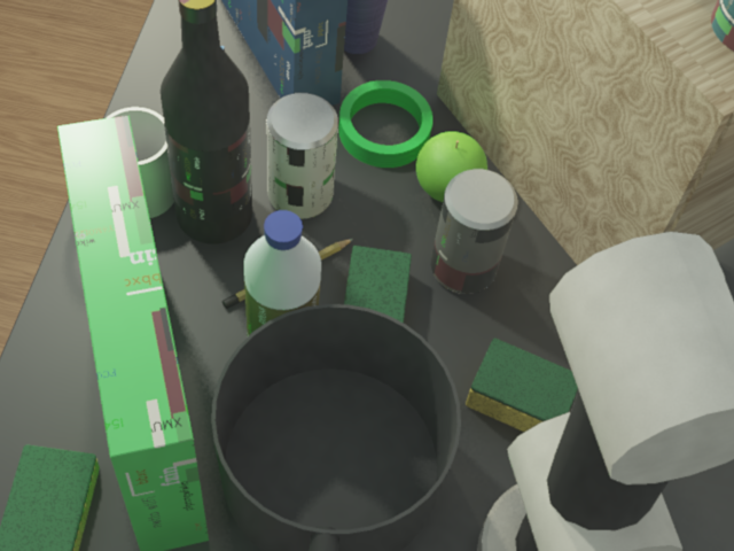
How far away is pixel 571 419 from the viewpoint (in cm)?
73.8

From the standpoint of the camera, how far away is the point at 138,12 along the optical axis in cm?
222.9

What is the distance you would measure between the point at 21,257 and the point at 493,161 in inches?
39.99

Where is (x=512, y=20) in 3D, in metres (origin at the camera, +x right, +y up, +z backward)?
(0.133, 0.233, -1.058)

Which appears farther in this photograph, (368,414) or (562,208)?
(562,208)

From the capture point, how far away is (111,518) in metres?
0.989

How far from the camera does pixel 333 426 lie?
1.042 metres

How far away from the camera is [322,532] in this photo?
0.876 m

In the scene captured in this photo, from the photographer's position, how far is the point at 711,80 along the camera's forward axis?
879mm

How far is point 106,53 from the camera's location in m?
2.170

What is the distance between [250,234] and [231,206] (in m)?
0.062

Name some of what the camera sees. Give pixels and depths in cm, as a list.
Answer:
- can [301,154]: 106.3 cm
- box [132,336]: 83.5 cm
- bottle [280,271]: 94.1 cm

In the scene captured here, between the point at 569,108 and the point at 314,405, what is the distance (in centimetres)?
35.3

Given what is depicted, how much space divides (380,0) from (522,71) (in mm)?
203

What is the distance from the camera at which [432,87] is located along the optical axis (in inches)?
49.56

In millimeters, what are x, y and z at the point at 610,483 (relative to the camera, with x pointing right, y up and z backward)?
(154, -132, -732)
